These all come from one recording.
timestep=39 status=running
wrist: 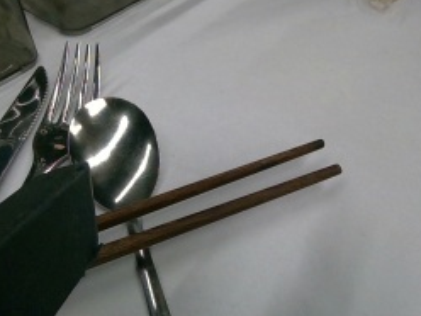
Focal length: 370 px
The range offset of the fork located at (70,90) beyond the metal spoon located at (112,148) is 4.0 cm.
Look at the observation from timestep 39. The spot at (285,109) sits 19.6 cm from the camera.
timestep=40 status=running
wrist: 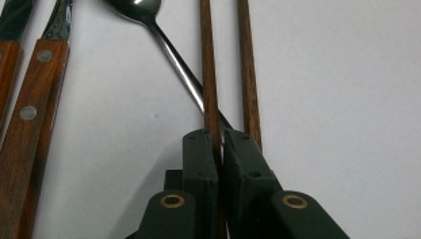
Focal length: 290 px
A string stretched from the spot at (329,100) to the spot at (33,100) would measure 12.4 cm.
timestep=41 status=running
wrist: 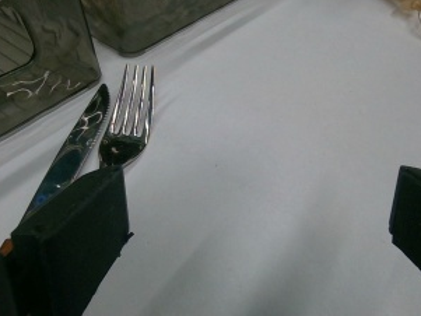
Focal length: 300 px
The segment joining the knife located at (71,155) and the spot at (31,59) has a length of 5.2 cm.
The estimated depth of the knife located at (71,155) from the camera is 15.9 cm.
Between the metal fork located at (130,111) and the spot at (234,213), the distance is 8.9 cm.
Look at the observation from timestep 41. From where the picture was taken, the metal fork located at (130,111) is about 18.5 cm away.
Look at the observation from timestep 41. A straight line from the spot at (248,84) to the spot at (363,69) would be 9.5 cm long.
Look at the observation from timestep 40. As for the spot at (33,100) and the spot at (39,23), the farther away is the spot at (39,23).
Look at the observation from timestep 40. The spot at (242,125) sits 11.8 cm from the camera.
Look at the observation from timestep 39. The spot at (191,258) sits 14.0 cm from the camera.
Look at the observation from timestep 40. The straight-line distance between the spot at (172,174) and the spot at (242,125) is 4.2 cm.
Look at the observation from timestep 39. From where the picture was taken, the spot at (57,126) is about 17.4 cm away.
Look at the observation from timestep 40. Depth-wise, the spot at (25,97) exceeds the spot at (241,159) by 2.4 cm.
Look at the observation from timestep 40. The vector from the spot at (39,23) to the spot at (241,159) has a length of 11.8 cm.
